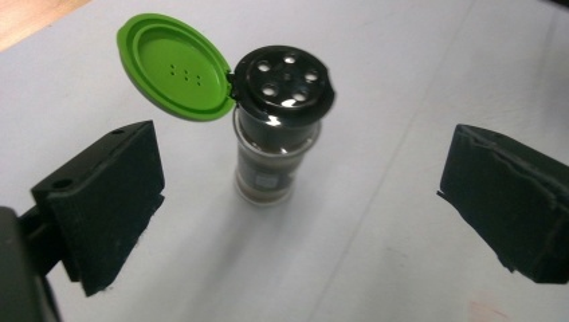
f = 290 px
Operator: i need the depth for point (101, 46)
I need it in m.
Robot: 0.237 metres
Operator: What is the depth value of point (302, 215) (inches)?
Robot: 7.8 inches
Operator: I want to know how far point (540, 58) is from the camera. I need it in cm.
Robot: 31.3 centimetres
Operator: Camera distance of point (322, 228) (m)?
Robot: 0.195 metres
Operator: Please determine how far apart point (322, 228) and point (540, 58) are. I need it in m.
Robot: 0.319 metres
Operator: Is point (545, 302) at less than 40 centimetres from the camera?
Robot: yes
